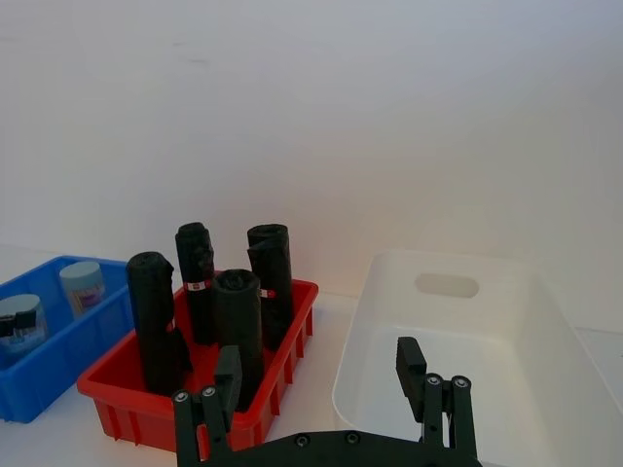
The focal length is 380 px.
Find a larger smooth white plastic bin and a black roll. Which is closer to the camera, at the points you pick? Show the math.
Larger smooth white plastic bin: pixel (488, 323), depth ≈ 49.4 cm
Black roll: pixel (269, 242), depth ≈ 42.7 cm
Depths: 42.7 < 49.4
Answer: black roll
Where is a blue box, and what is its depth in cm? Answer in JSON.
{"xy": [40, 377], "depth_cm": 39.3}
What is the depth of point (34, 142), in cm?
67.7
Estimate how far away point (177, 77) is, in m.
0.564
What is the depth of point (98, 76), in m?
0.596
